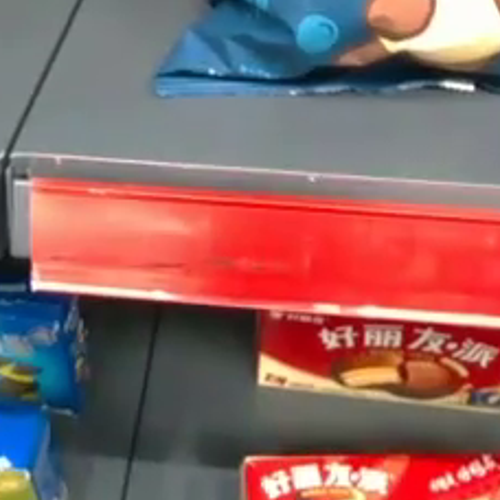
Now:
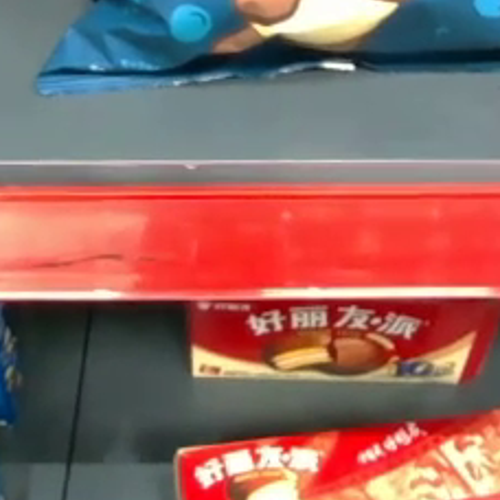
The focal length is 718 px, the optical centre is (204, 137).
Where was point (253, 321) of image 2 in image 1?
[324, 335]
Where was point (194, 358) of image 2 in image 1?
[260, 366]
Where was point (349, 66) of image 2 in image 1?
[469, 87]
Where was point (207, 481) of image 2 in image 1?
[273, 492]
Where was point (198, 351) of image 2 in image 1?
[265, 360]
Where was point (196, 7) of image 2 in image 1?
[324, 18]
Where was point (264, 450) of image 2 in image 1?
[333, 467]
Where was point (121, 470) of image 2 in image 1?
[182, 471]
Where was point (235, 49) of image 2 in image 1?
[358, 62]
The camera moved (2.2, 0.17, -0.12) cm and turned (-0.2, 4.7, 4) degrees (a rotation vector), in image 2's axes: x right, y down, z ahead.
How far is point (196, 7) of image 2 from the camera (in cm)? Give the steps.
Same point in image 1: (324, 18)
Lens distortion: small
Without the rotation = (324, 18) rotated by (0.2, -4.7, -4) degrees = (256, 11)
Disparity in x = 256 - 196 = 60 px
Pixels from centre = 256 - 204 = 52 px
Depth = (focal length · move right - pixels from centre · move ahead) / disparity = (718 · 2.2 - 52 · (-0.12)) / 60 = (1579.6 - (-6.24)) / 60 = 1585.84 / 60 = 26.4 cm
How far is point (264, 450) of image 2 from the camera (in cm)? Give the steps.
Same point in image 1: (333, 467)
Lens distortion: small
Without the rotation = (333, 467) rotated by (0.2, -4.7, -4) degrees = (295, 452)
Disparity in x = 295 - 264 = 31 px
Pixels from centre = 295 - 204 = 91 px
Depth = (focal length · move right - pixels from centre · move ahead) / disparity = (718 · 2.2 - 91 · (-0.12)) / 31 = (1579.6 - (-10.92)) / 31 = 1590.52 / 31 = 51.3 cm
